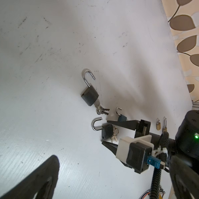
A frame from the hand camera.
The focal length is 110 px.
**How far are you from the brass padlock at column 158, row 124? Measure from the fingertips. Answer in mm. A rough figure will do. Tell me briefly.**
approx 432 millimetres

